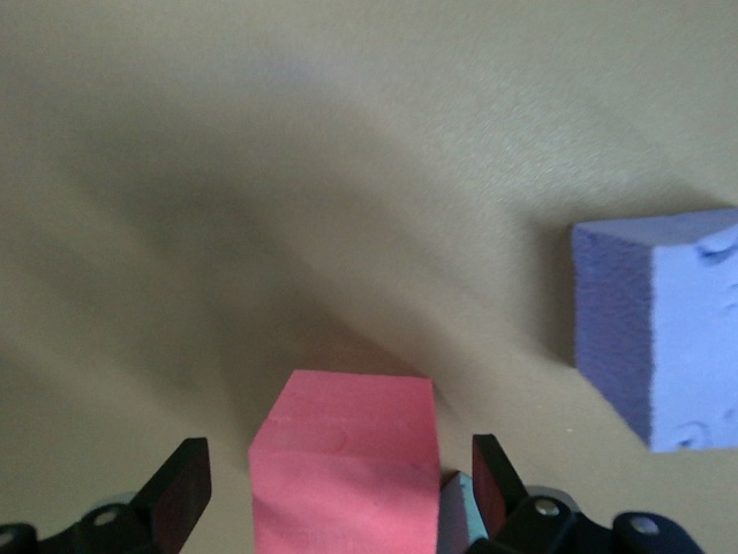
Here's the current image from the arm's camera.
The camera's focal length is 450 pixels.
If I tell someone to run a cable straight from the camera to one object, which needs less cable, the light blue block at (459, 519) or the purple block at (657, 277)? The purple block.
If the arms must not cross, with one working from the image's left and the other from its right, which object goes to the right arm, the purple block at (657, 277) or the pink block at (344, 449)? The purple block.
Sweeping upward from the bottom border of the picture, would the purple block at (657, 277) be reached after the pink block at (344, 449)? Yes.
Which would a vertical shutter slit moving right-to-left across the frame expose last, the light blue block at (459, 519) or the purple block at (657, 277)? The light blue block.
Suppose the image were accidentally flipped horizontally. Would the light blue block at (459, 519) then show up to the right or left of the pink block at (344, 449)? Left.
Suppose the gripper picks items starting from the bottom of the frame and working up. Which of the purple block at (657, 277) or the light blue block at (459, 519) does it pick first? The light blue block.
